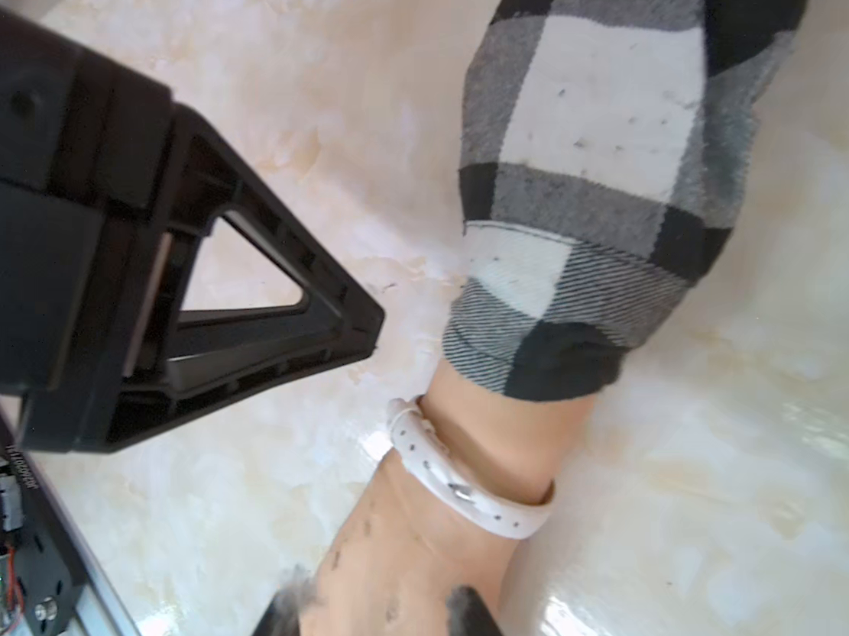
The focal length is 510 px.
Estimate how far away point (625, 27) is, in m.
0.119
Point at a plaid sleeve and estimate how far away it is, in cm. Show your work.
Position in the image: (633, 50)
Opposite edges: (468, 74), (746, 164)
Size in pixels = sqrt((746 - 468)**2 + (164 - 74)**2) = 292 px
Actual size ~ 6.9 cm
Distance = focal length * actual size / size in pixels = 510 * 6.9 / 292 = 12.1 cm
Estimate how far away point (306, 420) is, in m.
0.234
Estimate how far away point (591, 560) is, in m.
0.171
